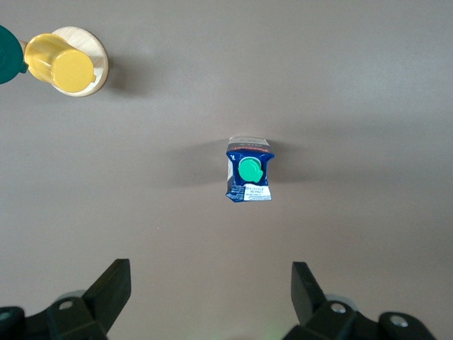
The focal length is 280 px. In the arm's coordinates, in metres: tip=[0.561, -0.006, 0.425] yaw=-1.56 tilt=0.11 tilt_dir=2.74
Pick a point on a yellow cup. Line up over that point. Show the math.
Yellow cup: at (67, 67)
Spot straight below the gripper: (229, 183)
Error right in the image ≈ -0.239 m
Error up in the image ≈ 0.175 m
Image right, in the arm's axes = (cos(yaw), sin(yaw)) = (cos(-1.56), sin(-1.56)) = (0.011, -1.000)
Image up, in the arm's axes = (-sin(yaw), cos(yaw)) = (1.000, 0.011)
Move = error right · image right + error up · image up = -0.239 · (0.011, -1.000) + 0.175 · (1.000, 0.011) = (0.172, 0.241) m
Target = tip + move = (0.561, -0.006) + (0.172, 0.241) = (0.733, 0.235) m
Distance to move = √(0.172² + 0.241²) = 0.296 m
Lined up before moving (within 0.02 m)? 0.296 ≥ 0.02, so no
